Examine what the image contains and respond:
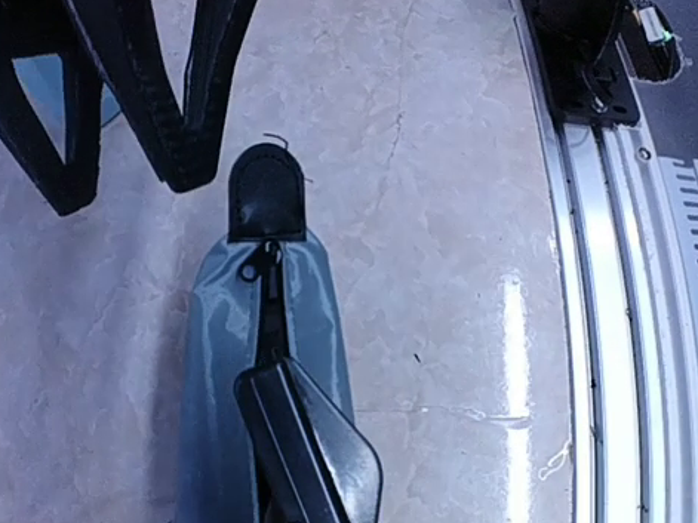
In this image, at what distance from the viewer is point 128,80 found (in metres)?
0.101

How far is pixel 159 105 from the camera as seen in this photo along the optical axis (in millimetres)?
108

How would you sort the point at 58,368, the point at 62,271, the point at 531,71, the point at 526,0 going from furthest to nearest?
the point at 526,0 > the point at 531,71 > the point at 62,271 > the point at 58,368

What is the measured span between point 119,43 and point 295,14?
33.3cm

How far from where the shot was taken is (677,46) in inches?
14.61

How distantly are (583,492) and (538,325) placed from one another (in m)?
0.098

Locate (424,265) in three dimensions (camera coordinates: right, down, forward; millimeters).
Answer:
(43, 2, 299)

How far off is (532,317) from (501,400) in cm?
5.2

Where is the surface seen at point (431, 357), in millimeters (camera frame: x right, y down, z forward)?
(45, 52, 277)

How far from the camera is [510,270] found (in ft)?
0.974

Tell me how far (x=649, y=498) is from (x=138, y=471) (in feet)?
0.937

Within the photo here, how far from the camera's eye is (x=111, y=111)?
0.347 m

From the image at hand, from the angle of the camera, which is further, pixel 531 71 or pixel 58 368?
pixel 531 71

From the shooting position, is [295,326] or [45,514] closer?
[295,326]

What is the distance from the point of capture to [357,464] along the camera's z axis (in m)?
0.083

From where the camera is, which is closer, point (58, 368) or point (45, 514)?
point (45, 514)

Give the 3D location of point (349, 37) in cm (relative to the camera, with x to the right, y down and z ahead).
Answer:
(0.1, -17.1, 37.7)

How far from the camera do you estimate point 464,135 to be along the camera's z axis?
1.102 ft

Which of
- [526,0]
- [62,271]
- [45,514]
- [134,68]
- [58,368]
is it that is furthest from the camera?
[526,0]

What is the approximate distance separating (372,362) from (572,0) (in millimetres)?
289

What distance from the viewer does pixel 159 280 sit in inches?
11.80

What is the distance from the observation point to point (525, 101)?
348 mm

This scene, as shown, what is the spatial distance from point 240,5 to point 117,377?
228 millimetres
